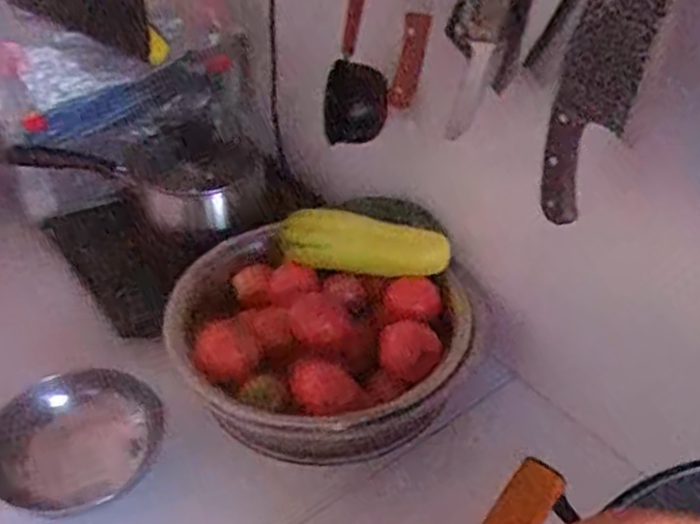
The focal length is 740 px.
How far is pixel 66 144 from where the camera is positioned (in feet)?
3.342

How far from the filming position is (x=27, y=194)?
1117 millimetres

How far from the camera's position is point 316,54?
1.171 meters

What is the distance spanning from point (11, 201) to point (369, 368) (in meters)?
0.660

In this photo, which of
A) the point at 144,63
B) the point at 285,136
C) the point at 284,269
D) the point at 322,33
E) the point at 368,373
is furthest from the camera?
the point at 285,136

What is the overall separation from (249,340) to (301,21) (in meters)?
0.506

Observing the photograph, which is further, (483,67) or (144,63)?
(144,63)

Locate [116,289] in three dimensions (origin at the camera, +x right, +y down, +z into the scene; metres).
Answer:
(-0.416, 0.049, 1.315)

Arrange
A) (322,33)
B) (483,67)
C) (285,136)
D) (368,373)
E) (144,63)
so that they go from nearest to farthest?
(483,67)
(368,373)
(144,63)
(322,33)
(285,136)

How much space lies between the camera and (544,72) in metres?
0.656

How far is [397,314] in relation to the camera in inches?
33.91

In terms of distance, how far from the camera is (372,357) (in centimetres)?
83.2

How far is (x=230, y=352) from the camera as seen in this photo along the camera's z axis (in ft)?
2.629

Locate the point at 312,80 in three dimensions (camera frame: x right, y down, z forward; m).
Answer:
(-0.063, -0.303, 1.237)

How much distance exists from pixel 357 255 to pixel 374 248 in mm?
23

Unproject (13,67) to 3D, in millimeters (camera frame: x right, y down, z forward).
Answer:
(-452, -261, 994)

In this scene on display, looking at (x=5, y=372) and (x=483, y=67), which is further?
(x=5, y=372)

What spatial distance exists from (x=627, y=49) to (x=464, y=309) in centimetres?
34.9

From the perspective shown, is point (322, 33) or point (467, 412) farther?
point (322, 33)

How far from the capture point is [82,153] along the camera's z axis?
1.038 meters

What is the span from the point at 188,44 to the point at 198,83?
58mm

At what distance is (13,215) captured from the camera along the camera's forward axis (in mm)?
1165

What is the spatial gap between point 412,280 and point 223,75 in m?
0.480
